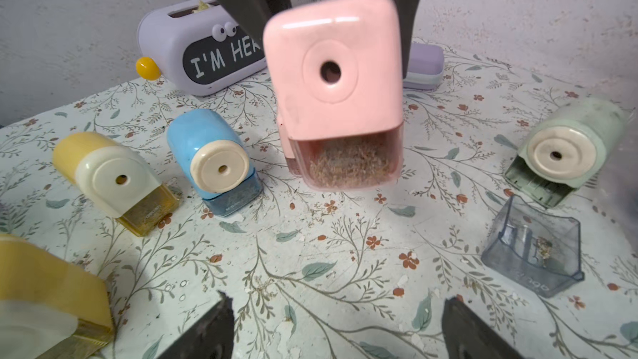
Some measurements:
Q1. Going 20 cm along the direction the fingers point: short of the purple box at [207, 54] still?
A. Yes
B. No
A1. A

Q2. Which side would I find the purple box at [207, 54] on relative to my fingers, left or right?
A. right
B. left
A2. B

